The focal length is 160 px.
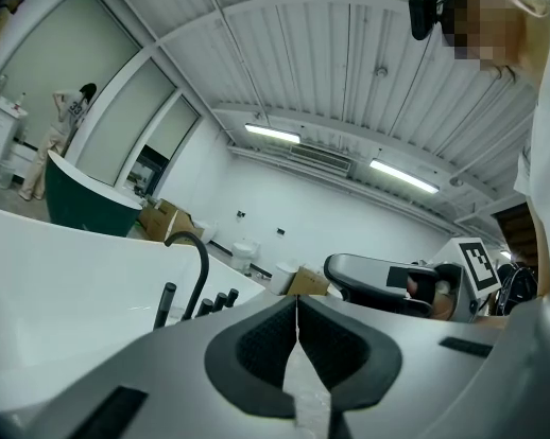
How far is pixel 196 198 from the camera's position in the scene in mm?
3988

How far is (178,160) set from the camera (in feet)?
10.290

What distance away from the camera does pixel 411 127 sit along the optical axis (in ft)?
4.806

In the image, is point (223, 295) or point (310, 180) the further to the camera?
point (310, 180)

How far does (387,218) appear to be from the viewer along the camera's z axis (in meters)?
3.054

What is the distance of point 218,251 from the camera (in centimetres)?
380.1

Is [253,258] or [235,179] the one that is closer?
[253,258]

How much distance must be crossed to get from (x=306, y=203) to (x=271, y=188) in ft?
3.211

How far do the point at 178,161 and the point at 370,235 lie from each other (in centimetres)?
445.1

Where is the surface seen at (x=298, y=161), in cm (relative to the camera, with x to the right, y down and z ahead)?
(51.2, -128.6, 338.3)

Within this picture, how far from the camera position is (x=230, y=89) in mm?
2453

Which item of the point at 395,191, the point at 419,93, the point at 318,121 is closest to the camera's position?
the point at 419,93

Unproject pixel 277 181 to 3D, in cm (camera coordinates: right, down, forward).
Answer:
(5.7, -95.2, 397.5)

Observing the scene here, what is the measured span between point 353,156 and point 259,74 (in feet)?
6.795

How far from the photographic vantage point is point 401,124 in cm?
152.0

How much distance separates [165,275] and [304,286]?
2065mm

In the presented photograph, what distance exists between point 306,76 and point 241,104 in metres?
1.589

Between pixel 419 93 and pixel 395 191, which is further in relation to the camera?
pixel 395 191

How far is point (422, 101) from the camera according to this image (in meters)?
1.070

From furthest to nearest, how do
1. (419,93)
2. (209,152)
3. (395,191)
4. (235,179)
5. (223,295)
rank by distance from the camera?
1. (235,179)
2. (209,152)
3. (395,191)
4. (419,93)
5. (223,295)

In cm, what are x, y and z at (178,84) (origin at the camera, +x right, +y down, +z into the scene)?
(-190.8, -252.3, 228.4)

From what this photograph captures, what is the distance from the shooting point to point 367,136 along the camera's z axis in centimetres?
188.9

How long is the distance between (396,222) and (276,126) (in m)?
3.359
